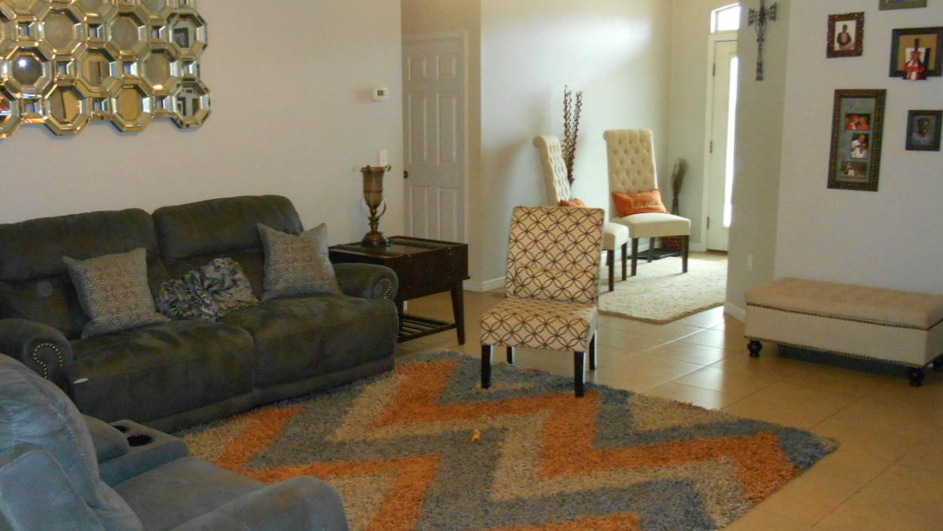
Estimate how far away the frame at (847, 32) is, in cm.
563.2
